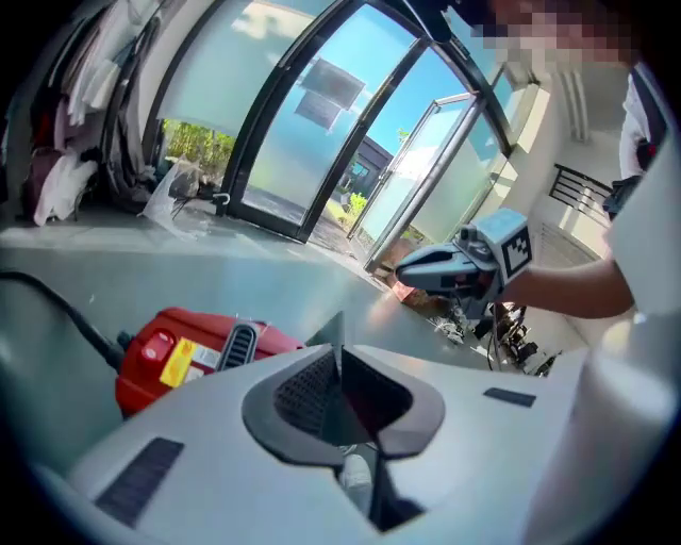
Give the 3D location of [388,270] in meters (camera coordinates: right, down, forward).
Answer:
(0.636, -0.014, 2.025)

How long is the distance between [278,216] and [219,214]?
51.0 cm

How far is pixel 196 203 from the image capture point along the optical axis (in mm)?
1020

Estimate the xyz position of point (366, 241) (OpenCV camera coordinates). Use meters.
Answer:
(0.337, -0.387, 1.975)

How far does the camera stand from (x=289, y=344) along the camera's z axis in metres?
0.224

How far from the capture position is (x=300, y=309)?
35.09 inches

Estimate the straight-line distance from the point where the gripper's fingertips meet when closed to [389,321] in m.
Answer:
1.300

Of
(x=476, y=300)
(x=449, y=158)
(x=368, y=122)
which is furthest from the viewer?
(x=449, y=158)

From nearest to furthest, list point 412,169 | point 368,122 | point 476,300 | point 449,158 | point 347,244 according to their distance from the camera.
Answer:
1. point 476,300
2. point 368,122
3. point 449,158
4. point 412,169
5. point 347,244

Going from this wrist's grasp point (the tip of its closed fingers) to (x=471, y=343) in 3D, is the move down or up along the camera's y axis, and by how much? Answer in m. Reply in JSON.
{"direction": "down", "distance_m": 1.084}

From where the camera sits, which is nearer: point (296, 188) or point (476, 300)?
point (476, 300)

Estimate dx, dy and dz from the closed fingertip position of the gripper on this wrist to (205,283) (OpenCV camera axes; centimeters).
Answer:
(-66.5, 0.4, 55.0)

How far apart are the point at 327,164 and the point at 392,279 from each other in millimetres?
1448

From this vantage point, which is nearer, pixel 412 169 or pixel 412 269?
pixel 412 269

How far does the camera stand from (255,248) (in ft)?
3.572

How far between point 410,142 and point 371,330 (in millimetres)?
2243

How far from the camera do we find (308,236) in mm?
1512

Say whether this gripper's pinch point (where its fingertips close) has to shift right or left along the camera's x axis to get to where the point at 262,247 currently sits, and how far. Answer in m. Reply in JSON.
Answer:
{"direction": "left", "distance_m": 0.594}

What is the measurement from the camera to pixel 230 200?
115.0cm

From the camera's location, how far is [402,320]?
55.25 inches

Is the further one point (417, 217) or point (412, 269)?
point (417, 217)

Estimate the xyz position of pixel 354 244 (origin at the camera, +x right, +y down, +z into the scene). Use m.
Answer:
(0.212, -0.384, 2.198)

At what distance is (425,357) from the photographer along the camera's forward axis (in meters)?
1.139

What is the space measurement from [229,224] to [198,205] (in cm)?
34.4

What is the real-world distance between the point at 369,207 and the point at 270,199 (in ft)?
4.332

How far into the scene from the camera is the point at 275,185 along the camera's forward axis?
119.9 centimetres

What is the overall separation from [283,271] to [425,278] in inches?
39.47
